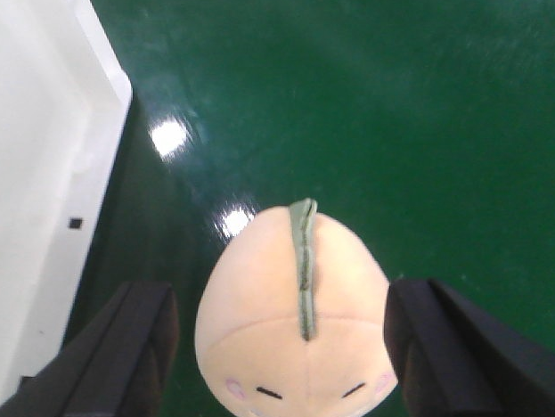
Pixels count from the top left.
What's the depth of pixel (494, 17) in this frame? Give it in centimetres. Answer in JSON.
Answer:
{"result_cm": 30.1}
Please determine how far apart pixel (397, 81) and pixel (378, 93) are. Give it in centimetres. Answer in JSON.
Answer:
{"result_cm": 1.6}
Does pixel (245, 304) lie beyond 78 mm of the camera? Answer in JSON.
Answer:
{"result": true}
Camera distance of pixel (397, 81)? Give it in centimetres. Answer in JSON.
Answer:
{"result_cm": 27.9}
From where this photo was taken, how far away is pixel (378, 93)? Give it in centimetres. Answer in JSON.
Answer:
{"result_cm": 27.5}
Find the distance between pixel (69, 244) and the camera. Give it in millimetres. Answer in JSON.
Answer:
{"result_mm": 228}
